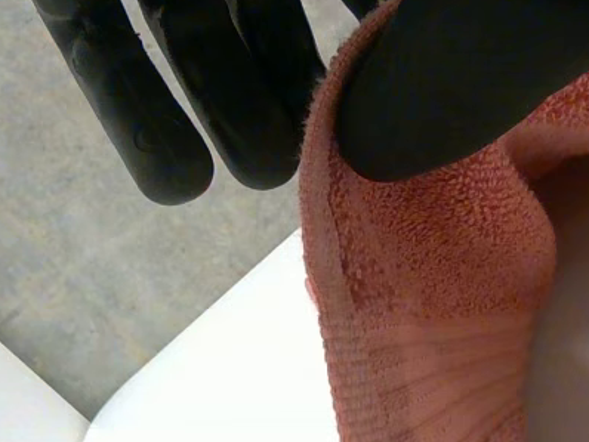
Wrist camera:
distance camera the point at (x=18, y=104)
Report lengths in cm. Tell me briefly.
59.8 cm or so.
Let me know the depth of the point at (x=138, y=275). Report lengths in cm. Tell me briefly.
Close to 64.3 cm.
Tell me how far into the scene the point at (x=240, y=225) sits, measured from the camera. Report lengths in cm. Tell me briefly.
Depth: 64.9 cm.
